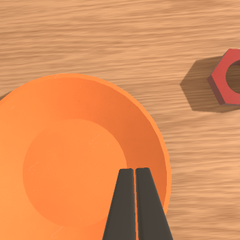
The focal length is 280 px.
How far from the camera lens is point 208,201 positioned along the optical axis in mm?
207

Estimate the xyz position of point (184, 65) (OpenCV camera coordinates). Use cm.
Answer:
(5.0, -4.2, 21.0)

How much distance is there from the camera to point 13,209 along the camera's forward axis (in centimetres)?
21.9

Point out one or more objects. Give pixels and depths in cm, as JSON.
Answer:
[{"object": "plate", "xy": [59, 173], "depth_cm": 22.0}]

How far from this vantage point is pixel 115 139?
21.4 cm

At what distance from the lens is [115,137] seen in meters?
0.213

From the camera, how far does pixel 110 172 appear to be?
0.214 m

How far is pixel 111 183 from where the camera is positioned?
214mm

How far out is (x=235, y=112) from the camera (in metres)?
0.204

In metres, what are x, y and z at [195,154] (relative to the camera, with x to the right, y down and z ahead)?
(0.057, 0.026, 0.209)

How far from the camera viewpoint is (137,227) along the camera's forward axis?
0.199m

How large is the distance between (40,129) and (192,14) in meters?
0.150

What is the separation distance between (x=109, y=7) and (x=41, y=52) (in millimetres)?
66
